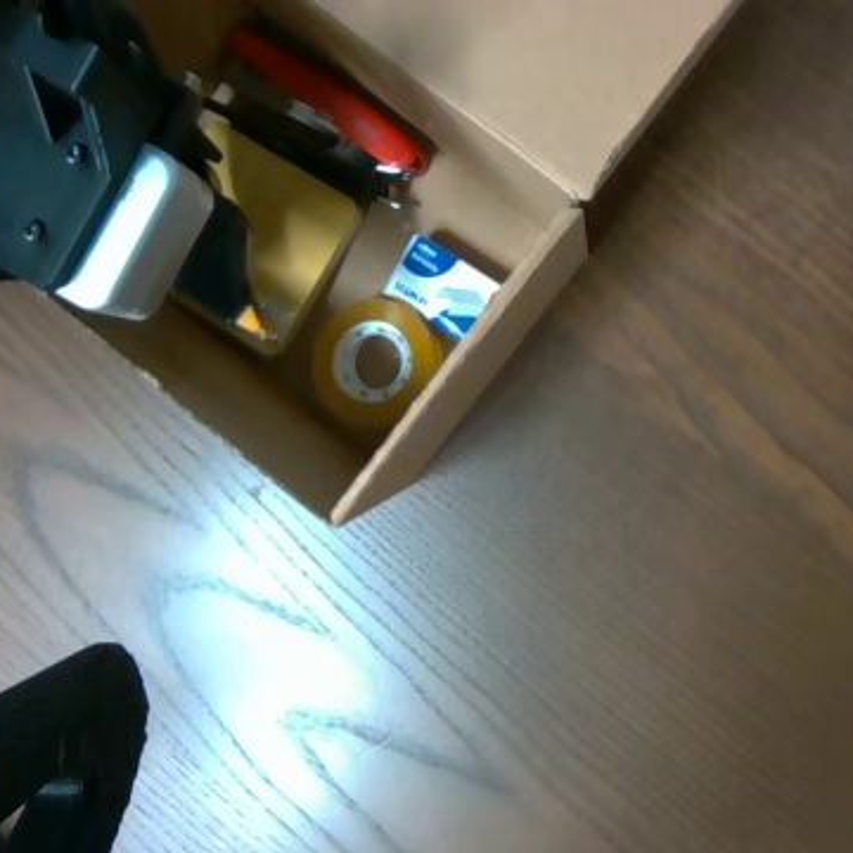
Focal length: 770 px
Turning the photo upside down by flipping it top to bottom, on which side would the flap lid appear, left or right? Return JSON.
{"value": "right"}
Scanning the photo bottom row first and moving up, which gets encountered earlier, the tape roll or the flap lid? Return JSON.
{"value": "the tape roll"}
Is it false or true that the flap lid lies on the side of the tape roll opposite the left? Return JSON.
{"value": "true"}
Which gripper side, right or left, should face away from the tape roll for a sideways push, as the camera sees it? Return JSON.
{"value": "right"}
